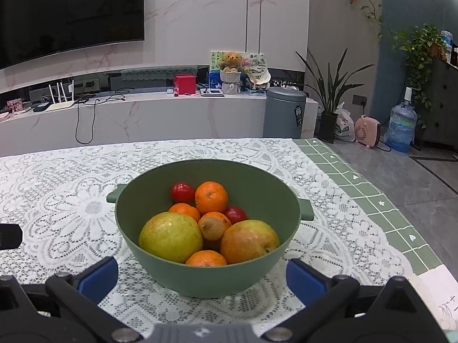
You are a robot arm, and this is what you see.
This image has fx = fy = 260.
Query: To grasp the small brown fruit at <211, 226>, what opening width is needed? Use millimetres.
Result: Around 30 millimetres, I'd say.
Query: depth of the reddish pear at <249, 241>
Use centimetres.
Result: Approximately 25.3 centimetres.
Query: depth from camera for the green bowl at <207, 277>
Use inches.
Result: Maybe 8.1 inches.
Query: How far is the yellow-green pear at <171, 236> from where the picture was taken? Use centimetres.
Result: It's 26.2 centimetres away.
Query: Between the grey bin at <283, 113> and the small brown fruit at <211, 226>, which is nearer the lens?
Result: The small brown fruit is nearer the lens.
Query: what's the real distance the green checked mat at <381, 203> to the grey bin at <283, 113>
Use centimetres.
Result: They're about 114.6 centimetres apart.
